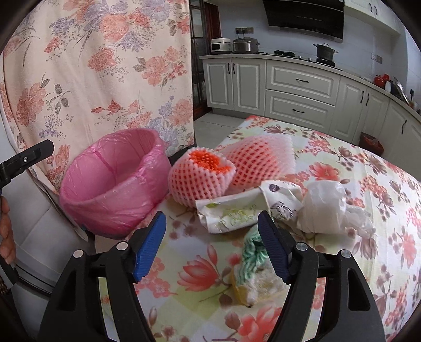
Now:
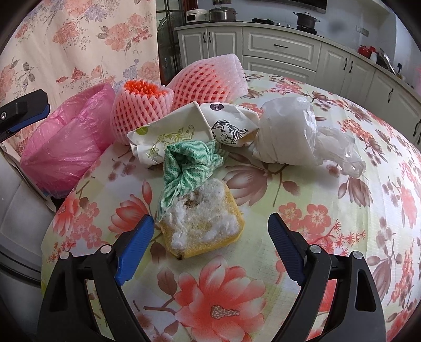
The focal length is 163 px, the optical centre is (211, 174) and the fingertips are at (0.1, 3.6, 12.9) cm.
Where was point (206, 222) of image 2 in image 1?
[269, 283]
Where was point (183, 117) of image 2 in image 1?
[250, 200]
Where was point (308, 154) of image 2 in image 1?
[336, 228]
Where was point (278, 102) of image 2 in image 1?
[321, 188]
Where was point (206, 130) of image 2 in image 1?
[266, 210]
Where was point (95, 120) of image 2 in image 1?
[154, 179]
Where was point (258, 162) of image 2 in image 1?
[299, 231]
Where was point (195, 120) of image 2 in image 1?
[258, 202]
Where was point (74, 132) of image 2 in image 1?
[133, 191]
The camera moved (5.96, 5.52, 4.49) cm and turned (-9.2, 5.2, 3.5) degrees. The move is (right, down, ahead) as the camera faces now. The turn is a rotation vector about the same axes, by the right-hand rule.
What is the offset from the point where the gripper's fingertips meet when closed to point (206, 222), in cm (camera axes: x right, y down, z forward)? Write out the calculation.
In image 1: (269, 283)
Lens distortion: too large to triangulate
Depth by eye ≈ 11.7 cm
Right of the camera ≈ -0.4 cm
Down from the camera ≈ 3.6 cm
From the fingertips = (right, down, depth) - fingertips = (-0.4, 3.6, 11.7) - (0.1, 3.6, 12.9) = (-0.5, 0.0, -1.2) cm
If I closed now, would that point be between the fingertips? yes
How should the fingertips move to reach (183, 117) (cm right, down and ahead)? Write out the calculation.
In image 1: (250, 200)
Lens distortion: small
Without the rotation = (250, 200) rotated by (9.2, -5.2, -3.5) degrees = (235, 171)
Disparity in y = 171 - 117 = 54 px
Pixels from centre = 171 - 174 = -3 px
Depth = (focal length * move down - pixels from centre * move ahead) / disparity = (163 * 5.52 - (-3) * 4.49) / 54 = (899.76 - (-13.47)) / 54 = 913.23 / 54 = 16.9 cm
Right of the camera ≈ -3.0 cm
Down from the camera ≈ -6.1 cm
From the fingertips = (right, down, depth) - fingertips = (-3.0, -6.1, 16.9) - (0.1, 3.6, 12.9) = (-3.1, -9.7, 4.0) cm
If I closed now, would that point be between the fingertips? no
